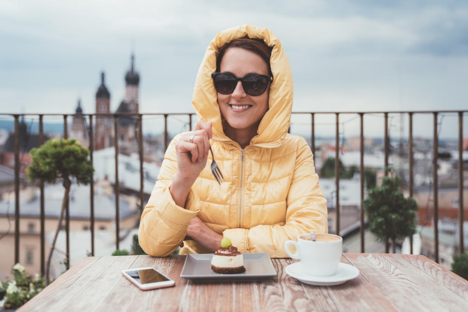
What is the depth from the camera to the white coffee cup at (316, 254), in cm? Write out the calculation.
Opposite edges: (284, 250), (342, 250)
True size parallel to the image plane ≈ 13.0 cm
Size in pixels = 342 - 284 = 58 px
Focal length ≈ 350 px
Depth = focal length × true size / size in pixels = 350 × 13.0 / 58 = 78.4 cm
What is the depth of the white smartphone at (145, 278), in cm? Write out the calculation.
Opposite edges: (121, 271), (174, 284)
True size parallel to the image plane ≈ 12.4 cm
Size in pixels = √((174 - 121)² + (284 - 271)²) = 55 px
Depth = focal length × true size / size in pixels = 350 × 12.4 / 55 = 78.9 cm
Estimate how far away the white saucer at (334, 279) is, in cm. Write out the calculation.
Opposite edges: (285, 272), (359, 273)
True size parallel to the image plane ≈ 16.8 cm
Size in pixels = √((359 - 285)² + (273 - 272)²) = 74 px
Depth = focal length × true size / size in pixels = 350 × 16.8 / 74 = 79.5 cm
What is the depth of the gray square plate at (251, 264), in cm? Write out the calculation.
Opposite edges: (181, 270), (275, 268)
True size parallel to the image plane ≈ 22.9 cm
Size in pixels = √((275 - 181)² + (270 - 268)²) = 94 px
Depth = focal length × true size / size in pixels = 350 × 22.9 / 94 = 85.3 cm
